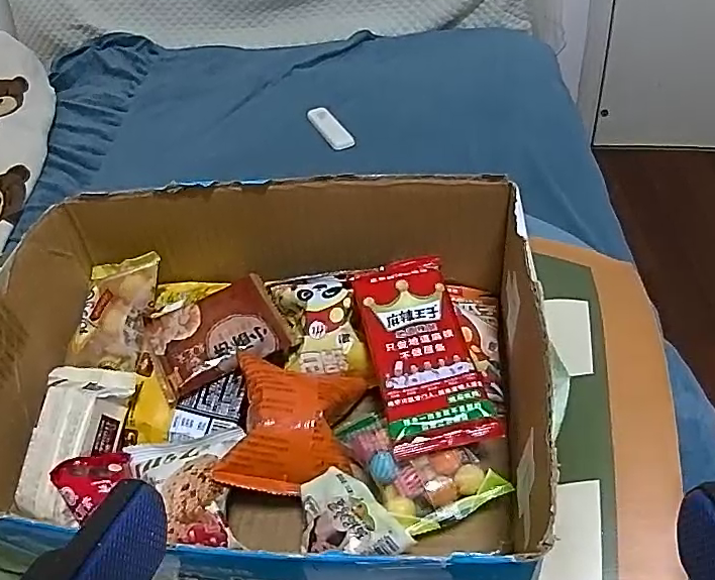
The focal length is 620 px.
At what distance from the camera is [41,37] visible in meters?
1.573

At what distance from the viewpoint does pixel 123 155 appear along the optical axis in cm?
129.1

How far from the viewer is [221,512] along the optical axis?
1.012 feet

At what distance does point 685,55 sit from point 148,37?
5.282 ft

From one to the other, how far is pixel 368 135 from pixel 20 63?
36.90 inches

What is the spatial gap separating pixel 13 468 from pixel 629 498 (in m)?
0.385

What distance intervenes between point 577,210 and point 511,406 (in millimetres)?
765

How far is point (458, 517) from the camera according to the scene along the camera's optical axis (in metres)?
0.312

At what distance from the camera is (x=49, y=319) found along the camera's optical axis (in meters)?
0.419

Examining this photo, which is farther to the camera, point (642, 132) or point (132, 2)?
point (642, 132)

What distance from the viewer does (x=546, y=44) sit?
1.488m

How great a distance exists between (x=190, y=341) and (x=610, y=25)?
170.3 cm

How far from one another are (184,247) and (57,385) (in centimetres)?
13.8

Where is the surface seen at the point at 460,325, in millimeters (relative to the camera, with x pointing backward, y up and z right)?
(-403, -23, 67)

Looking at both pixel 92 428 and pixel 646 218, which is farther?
pixel 646 218

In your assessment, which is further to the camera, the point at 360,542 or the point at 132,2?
the point at 132,2

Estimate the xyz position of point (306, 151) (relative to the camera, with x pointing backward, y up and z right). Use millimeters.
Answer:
(-1233, 277, -105)

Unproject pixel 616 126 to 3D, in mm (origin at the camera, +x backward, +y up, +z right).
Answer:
(-1880, 546, 841)

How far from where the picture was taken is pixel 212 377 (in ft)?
1.237

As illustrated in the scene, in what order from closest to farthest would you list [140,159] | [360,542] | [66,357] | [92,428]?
[360,542]
[92,428]
[66,357]
[140,159]

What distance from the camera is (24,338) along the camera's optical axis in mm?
393

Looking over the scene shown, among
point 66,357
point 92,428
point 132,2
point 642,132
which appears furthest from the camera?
point 642,132

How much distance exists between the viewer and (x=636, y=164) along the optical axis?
6.049ft
